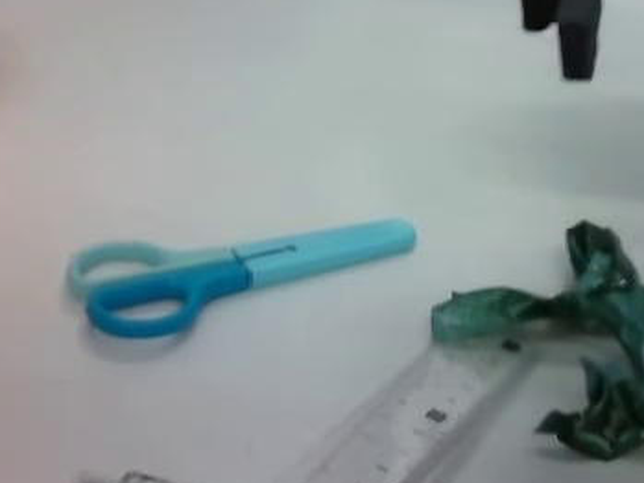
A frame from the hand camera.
<question>How far is it from the spot at (72, 447) over to the spot at (270, 400) in inches? Just the number.</question>
<answer>2.2</answer>
<question>I need to know: is the spot at (72, 447) over 20 inches from the camera? (Y/N)</question>
<answer>N</answer>
<question>How much distance separates the camera from the spot at (456, 347) in inches? Just the number.</question>
<answer>14.0</answer>
<question>Along the viewing direction, how far away is the spot at (381, 271) in inches? Just the number.</question>
<answer>15.4</answer>
